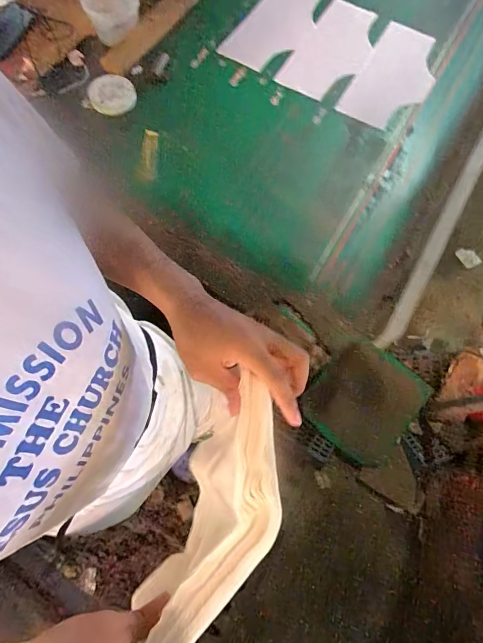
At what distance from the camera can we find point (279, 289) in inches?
27.62

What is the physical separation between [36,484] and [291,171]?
27.79 inches

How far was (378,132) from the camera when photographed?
78.8 centimetres

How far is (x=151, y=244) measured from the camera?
1.385 feet

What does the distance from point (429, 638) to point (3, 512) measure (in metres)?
1.439

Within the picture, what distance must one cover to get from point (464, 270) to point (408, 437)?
774 millimetres

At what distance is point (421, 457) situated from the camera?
1413mm

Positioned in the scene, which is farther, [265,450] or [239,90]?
[239,90]

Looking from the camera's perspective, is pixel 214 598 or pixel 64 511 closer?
pixel 214 598

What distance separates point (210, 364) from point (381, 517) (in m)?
1.294

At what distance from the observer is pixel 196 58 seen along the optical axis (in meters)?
0.831

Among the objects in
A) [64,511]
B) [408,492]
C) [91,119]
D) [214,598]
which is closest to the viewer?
[214,598]

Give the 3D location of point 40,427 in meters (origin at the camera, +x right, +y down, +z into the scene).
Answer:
(-0.150, 0.079, 0.285)

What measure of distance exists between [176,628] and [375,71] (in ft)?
3.577

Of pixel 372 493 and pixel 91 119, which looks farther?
pixel 372 493

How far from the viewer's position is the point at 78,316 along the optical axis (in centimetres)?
28.6

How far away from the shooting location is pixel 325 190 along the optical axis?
763 millimetres

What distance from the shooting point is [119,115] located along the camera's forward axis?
0.760 m

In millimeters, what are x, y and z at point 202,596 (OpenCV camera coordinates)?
(-35, 242, 336)

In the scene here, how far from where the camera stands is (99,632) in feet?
0.999

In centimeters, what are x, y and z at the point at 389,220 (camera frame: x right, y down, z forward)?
(28.1, -19.3, 72.7)

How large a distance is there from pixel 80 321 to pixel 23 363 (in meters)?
0.051

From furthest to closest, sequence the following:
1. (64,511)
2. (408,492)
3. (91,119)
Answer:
(408,492) > (91,119) > (64,511)
